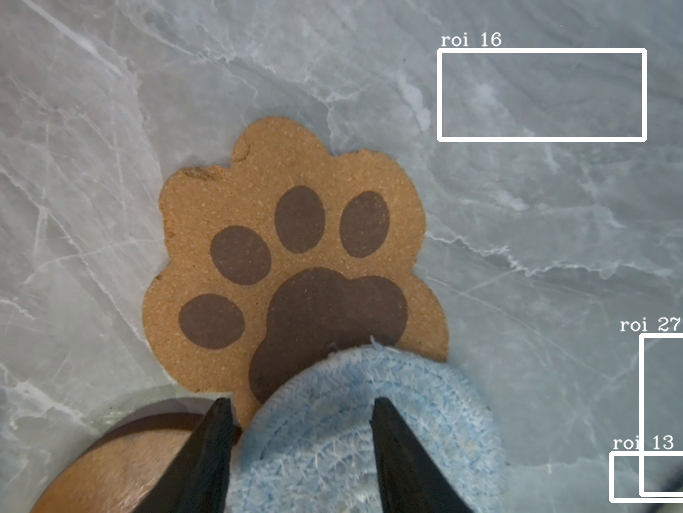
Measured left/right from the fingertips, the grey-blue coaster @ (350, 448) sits 17 millimetres to the right.
